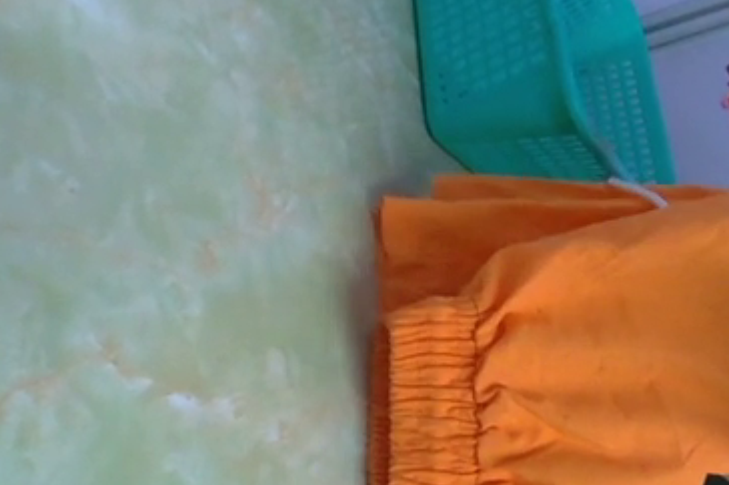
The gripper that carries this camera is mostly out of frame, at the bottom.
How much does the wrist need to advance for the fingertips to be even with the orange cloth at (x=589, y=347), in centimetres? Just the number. 20.8
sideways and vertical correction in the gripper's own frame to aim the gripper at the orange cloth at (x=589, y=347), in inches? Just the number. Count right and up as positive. 4.9, -5.8
